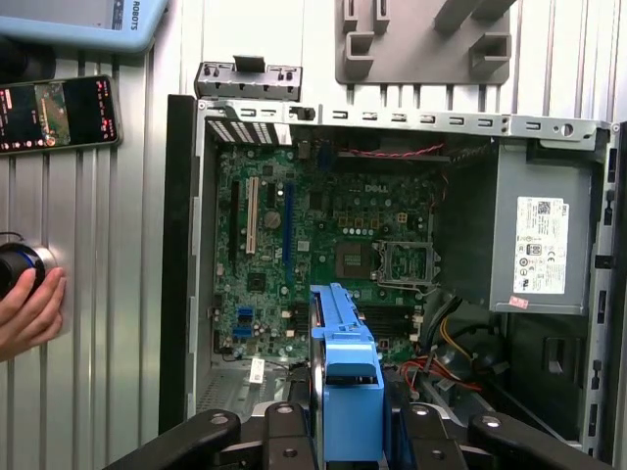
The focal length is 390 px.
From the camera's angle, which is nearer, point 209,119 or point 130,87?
point 209,119

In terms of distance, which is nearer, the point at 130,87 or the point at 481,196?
the point at 481,196

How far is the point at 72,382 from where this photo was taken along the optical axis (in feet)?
1.53

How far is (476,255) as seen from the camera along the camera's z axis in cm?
34.1

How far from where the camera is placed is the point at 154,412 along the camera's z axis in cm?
47.0

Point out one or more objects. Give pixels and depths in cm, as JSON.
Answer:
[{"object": "phone", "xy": [59, 113], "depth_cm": 44.3}]

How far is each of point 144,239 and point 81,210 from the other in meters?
0.08

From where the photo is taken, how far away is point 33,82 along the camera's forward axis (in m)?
0.44

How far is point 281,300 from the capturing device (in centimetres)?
45.3

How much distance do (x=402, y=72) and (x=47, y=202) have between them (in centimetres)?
45.2

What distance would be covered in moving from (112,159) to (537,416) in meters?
0.55

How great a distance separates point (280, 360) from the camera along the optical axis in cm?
45.5

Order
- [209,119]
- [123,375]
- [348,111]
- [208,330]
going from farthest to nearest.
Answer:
1. [123,375]
2. [208,330]
3. [209,119]
4. [348,111]

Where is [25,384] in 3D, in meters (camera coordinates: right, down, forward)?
(-0.349, 0.175, 0.465)

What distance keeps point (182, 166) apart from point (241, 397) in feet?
0.76

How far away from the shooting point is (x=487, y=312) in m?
0.47

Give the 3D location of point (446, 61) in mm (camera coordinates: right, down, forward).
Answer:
(158, -212, 457)

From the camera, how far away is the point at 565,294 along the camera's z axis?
0.31 meters
